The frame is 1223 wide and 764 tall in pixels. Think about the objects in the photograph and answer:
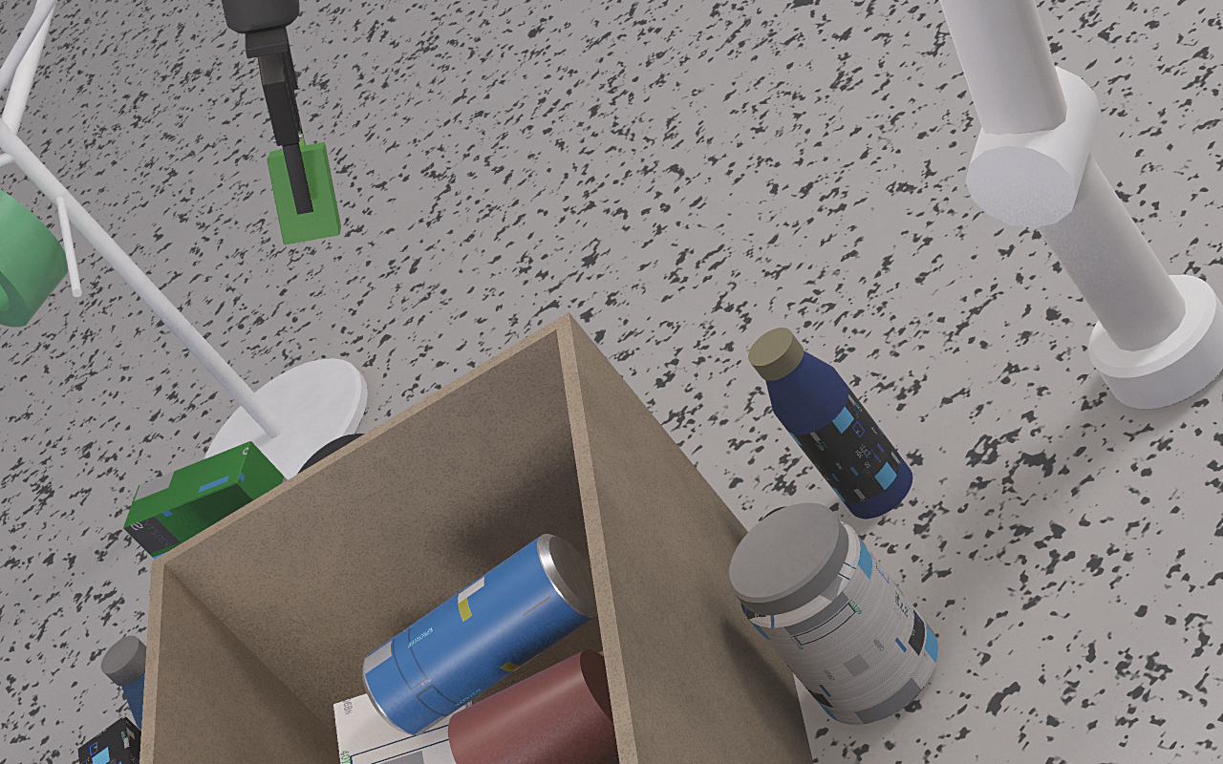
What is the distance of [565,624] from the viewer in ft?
4.917

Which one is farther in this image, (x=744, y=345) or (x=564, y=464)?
(x=744, y=345)

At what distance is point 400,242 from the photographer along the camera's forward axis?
226.0cm

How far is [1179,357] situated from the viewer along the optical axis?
156.8cm

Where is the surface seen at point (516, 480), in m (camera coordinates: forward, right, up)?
(1.649, -0.056, -0.059)

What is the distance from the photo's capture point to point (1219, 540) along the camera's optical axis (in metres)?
1.496

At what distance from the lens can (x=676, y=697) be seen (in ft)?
4.567

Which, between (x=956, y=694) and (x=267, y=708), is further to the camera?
(x=267, y=708)

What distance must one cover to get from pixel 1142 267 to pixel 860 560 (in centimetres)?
23.4

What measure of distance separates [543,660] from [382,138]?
0.795 m

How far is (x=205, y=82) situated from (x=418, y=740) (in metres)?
1.298

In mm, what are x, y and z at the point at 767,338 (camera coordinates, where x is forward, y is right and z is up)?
(1628, 91, 25)

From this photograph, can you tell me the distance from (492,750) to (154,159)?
1.344 metres

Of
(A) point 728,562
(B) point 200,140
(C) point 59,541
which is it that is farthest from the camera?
(B) point 200,140

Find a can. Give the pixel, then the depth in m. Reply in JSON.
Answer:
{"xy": [481, 635], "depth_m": 1.503}

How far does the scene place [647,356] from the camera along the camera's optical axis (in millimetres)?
1937

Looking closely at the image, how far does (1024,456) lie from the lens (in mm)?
1635

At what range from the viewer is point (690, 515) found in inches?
62.96

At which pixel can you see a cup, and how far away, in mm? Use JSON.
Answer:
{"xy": [542, 719], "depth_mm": 1425}
